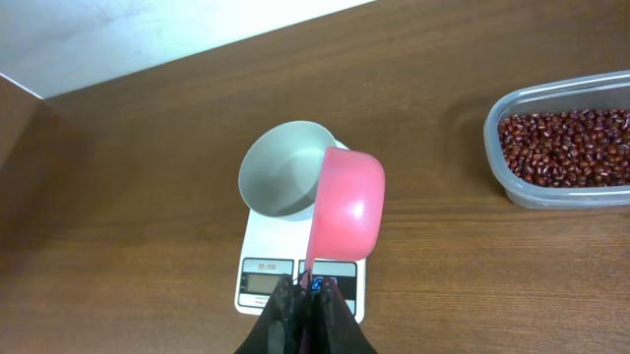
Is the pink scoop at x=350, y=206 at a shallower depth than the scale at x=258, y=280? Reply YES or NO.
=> YES
